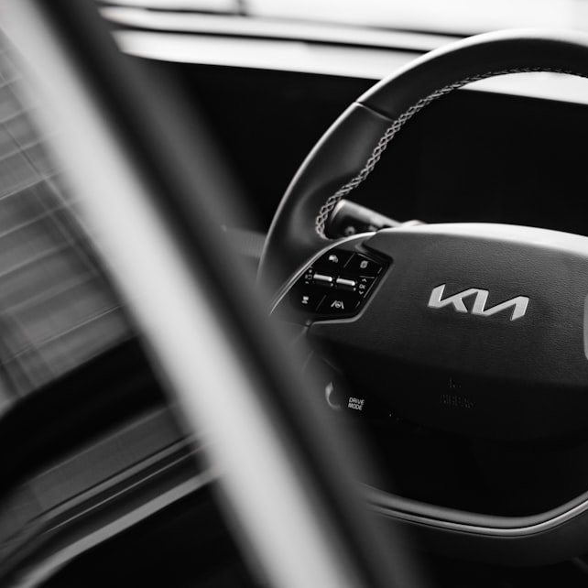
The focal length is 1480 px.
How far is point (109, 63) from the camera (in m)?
0.620
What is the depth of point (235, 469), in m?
0.625
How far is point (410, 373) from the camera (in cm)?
104.5
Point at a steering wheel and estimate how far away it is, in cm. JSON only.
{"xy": [527, 301], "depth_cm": 101.9}
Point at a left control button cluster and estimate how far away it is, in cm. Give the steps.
Pixel: (332, 286)
Endpoints: (281, 313), (379, 261)
Size in the image = √((379 − 281)² + (313 − 261)²) = 111 px
Actual size ≈ 8.2 cm
Distance from the camera = focal length × actual size ÷ size in the image = 1480 × 8.2 ÷ 111 = 109.3 cm
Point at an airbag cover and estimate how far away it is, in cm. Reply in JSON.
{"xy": [488, 331], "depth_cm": 102.2}
